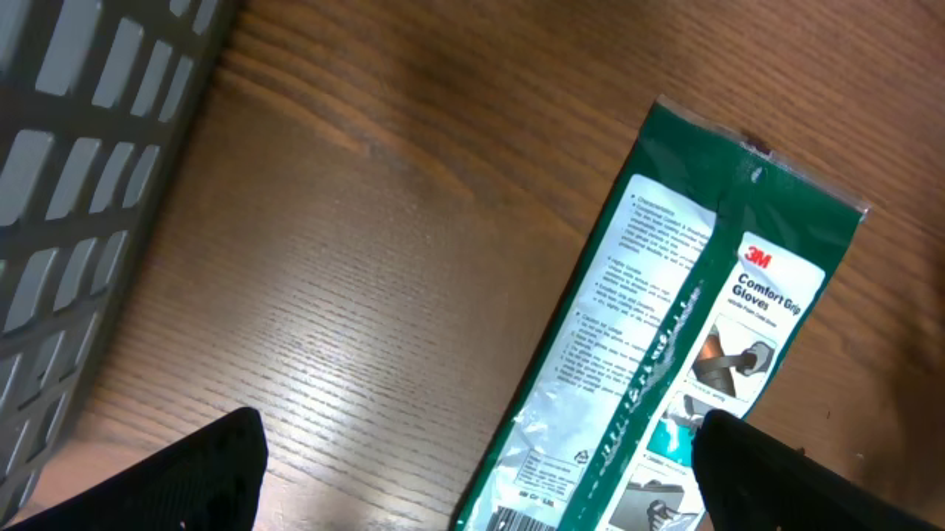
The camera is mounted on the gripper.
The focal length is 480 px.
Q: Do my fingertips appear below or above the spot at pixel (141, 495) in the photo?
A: Above.
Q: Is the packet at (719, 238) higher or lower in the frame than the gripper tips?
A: Higher.
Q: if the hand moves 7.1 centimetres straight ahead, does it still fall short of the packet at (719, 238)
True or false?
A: true
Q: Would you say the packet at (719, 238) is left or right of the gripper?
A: Right.
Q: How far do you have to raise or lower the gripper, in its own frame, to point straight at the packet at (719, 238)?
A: Down 2.6 centimetres.
